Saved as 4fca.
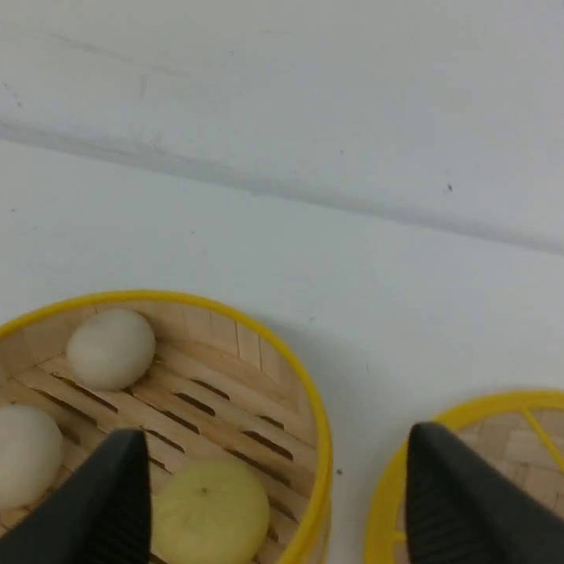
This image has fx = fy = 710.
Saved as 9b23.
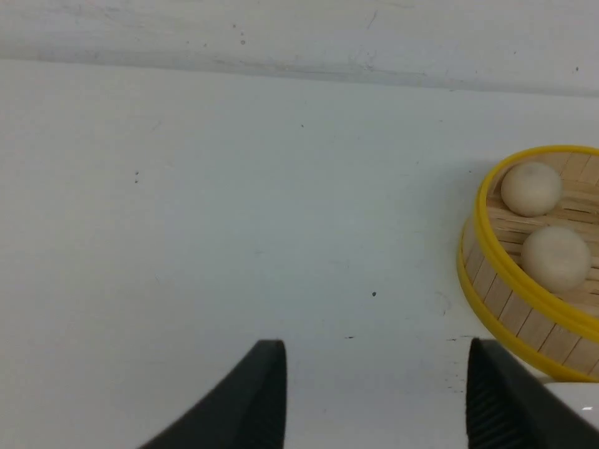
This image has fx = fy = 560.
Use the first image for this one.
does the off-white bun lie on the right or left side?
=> left
